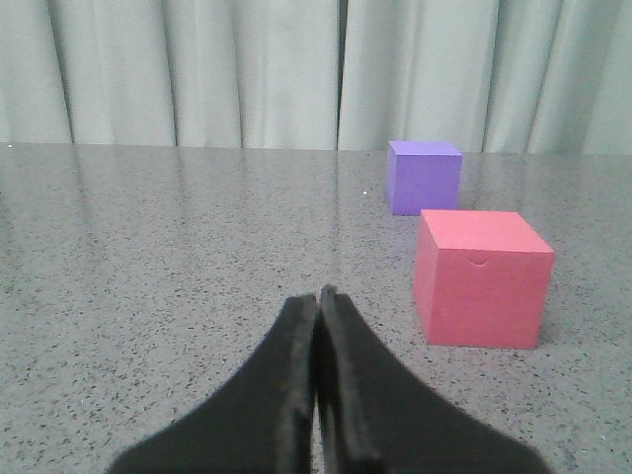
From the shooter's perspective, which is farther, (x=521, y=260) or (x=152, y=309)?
(x=152, y=309)

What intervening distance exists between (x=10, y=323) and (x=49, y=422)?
101 mm

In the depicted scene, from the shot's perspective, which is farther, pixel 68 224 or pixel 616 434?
pixel 68 224

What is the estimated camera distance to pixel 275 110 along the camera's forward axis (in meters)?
0.714

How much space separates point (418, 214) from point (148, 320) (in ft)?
0.885

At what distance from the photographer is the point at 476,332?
0.268 meters

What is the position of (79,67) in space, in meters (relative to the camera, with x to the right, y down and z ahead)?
(-0.343, -0.213, 0.705)

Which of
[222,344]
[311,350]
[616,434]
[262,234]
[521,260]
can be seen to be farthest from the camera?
[262,234]

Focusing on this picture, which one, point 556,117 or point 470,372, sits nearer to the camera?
point 470,372

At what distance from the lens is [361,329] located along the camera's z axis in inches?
3.90

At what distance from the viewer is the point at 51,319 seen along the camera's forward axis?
29.5 centimetres

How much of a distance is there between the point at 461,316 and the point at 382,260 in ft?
0.376

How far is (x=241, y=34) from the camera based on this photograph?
68.5cm

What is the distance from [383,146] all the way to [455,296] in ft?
1.646

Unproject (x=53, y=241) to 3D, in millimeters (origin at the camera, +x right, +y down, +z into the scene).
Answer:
(-218, 22, 404)

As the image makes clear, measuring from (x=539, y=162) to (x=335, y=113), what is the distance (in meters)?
0.290

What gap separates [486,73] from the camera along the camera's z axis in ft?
2.180

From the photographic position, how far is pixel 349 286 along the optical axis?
0.335 m

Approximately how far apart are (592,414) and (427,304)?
0.304 feet

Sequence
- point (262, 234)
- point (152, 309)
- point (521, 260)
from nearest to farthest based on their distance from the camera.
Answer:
point (521, 260)
point (152, 309)
point (262, 234)

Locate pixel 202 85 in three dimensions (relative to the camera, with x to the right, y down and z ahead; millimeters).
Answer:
(-163, -186, 696)

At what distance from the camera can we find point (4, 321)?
29.2 cm

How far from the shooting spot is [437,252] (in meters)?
0.257
